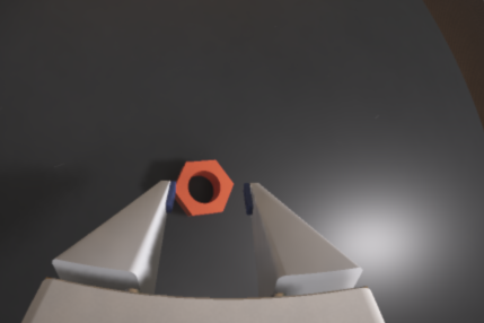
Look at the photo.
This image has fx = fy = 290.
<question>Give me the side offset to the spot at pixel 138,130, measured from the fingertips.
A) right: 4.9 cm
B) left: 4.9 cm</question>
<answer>B</answer>
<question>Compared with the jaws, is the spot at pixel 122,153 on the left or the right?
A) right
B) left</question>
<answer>B</answer>
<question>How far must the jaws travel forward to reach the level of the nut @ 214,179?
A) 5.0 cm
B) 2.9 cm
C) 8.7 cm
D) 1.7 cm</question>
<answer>A</answer>
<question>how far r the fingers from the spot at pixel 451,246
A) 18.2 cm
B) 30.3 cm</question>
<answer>B</answer>
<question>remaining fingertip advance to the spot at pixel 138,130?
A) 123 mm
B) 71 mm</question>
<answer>B</answer>
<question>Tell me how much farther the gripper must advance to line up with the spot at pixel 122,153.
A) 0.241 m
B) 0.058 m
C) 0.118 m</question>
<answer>B</answer>
